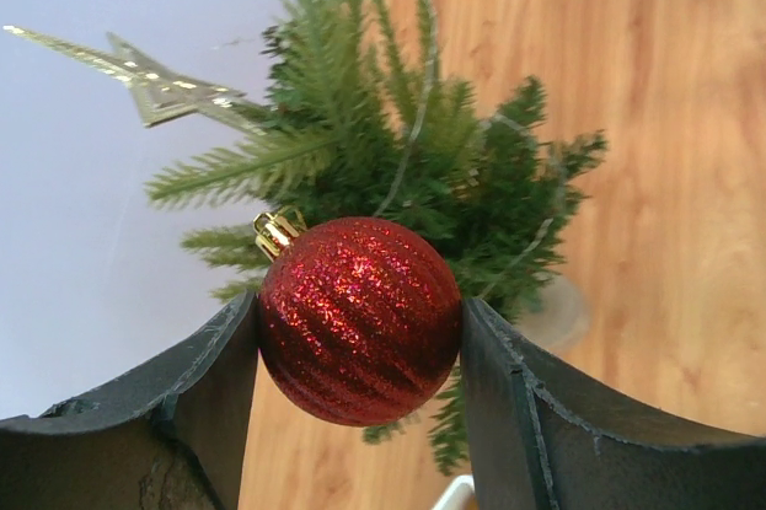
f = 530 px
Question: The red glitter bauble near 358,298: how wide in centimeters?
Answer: 5.0 centimeters

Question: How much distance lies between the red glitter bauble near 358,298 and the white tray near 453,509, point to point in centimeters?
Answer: 42.3 centimeters

